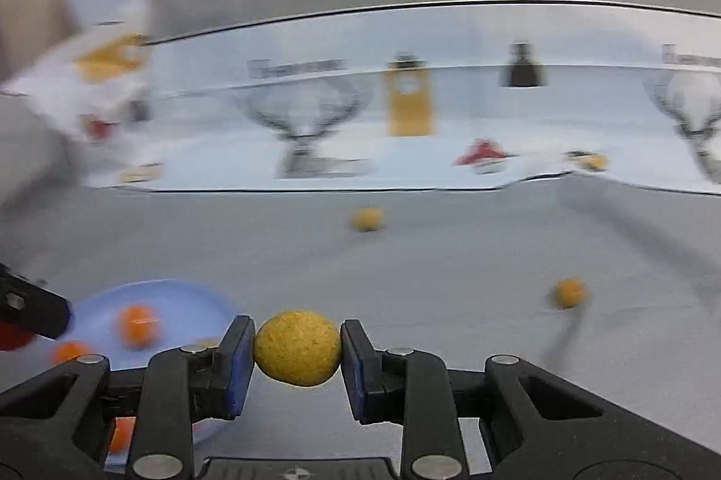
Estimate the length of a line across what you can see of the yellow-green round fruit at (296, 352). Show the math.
Actual span ≈ 2.1 cm
Edges: (294, 384), (301, 310)
Span in pixels = √((301 − 294)² + (384 − 310)²) = 74 px
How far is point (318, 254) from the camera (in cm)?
47.8
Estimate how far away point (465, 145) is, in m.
0.604
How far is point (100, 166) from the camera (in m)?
0.654
